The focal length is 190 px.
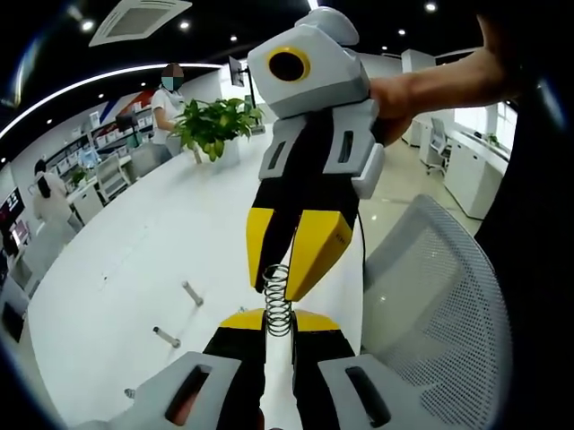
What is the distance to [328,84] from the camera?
92mm

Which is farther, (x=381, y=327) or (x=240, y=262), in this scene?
(x=240, y=262)

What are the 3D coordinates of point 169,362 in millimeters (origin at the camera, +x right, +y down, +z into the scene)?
(-170, 209, 189)

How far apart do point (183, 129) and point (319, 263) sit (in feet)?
2.501

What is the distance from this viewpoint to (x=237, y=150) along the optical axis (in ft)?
2.544

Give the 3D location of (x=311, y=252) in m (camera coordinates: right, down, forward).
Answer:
(0.013, 0.013, 0.084)

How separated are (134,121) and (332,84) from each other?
14.450 ft

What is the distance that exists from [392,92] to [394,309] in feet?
0.915

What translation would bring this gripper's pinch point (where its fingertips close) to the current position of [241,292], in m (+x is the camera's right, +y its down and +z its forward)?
(-0.072, 0.056, 0.179)

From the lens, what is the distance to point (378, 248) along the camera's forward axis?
29.0 cm

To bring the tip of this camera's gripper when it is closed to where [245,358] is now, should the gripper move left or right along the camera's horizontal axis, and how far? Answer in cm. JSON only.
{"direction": "left", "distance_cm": 1.8}

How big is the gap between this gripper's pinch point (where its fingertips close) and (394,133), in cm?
18.1

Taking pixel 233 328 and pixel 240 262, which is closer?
pixel 233 328

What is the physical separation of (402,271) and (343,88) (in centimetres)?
26.1

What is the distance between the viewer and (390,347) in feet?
0.639

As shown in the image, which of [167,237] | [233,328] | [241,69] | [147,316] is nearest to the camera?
[233,328]

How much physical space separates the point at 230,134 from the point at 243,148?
33.9cm

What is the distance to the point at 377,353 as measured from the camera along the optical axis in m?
0.199

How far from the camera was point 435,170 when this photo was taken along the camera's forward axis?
95.42 inches

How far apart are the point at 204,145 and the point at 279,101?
640mm

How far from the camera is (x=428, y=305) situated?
0.179 metres

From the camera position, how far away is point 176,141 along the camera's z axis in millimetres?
1217

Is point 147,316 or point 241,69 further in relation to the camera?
point 241,69

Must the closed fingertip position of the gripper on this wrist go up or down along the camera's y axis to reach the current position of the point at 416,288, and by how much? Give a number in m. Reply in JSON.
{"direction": "down", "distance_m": 0.032}

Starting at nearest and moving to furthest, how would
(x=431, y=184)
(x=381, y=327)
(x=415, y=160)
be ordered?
(x=381, y=327)
(x=431, y=184)
(x=415, y=160)

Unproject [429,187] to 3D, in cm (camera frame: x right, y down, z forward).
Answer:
(205.3, -50.1, 205.5)

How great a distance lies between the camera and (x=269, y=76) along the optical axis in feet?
0.319
